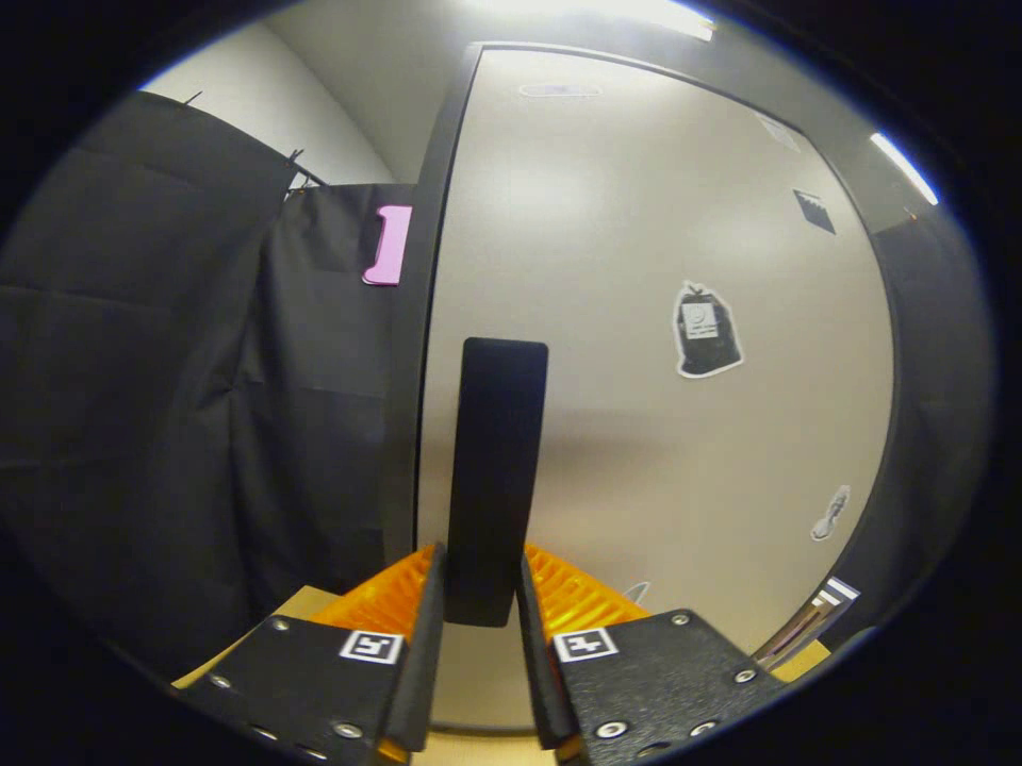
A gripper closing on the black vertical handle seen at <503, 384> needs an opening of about 2.9 centimeters.
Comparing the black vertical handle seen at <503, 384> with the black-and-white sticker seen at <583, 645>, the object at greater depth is the black vertical handle.
